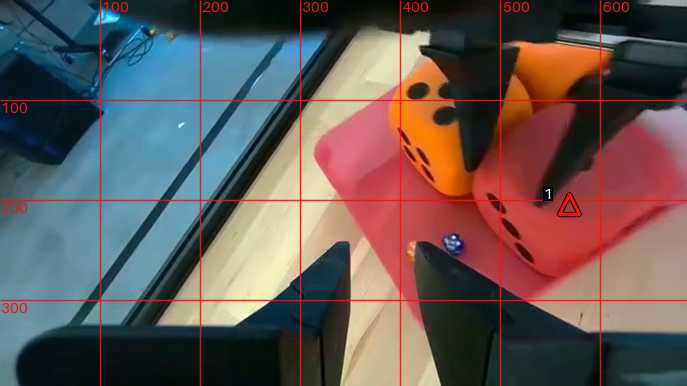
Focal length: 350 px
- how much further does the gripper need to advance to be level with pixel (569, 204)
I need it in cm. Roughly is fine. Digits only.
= 9
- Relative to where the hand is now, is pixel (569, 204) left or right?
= right
